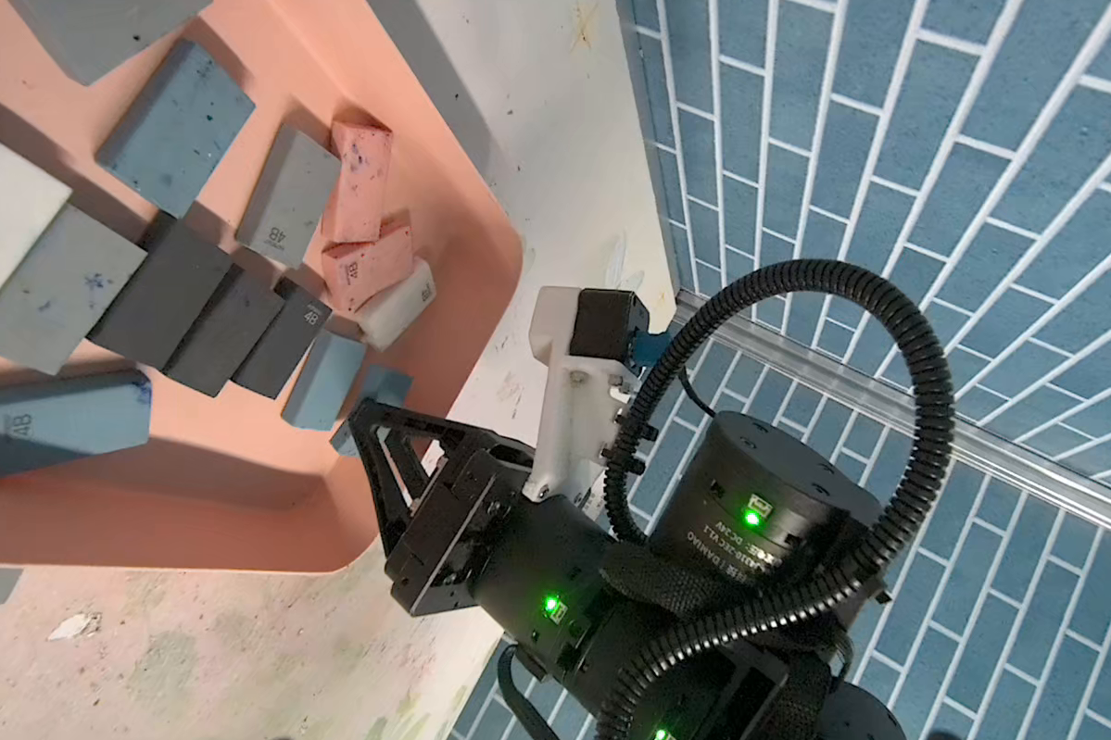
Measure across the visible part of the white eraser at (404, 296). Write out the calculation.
Physical size ≈ 4.6 cm
Edge pixels: (363, 337), (431, 272)
Size in pixels = √((431 − 363)² + (337 − 272)²) = 94 px
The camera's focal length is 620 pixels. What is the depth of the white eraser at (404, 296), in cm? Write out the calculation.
Distance = focal length × physical size / size in pixels = 620 × 4.6 / 94 = 30.3 cm
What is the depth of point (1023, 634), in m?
0.706
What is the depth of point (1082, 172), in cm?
36.9
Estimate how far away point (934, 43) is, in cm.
34.7
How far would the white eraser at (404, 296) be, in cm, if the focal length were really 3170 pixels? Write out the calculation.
Distance = focal length × physical size / size in pixels = 3170 × 4.6 / 94 = 155.1 cm
